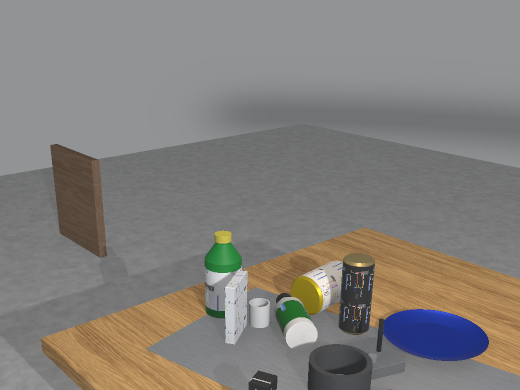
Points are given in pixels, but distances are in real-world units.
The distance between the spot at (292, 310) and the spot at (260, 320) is 0.072 m.
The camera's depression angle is 17 deg.
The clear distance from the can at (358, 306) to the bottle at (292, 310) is 0.055 m.
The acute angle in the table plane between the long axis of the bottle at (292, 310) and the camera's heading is 11 deg.
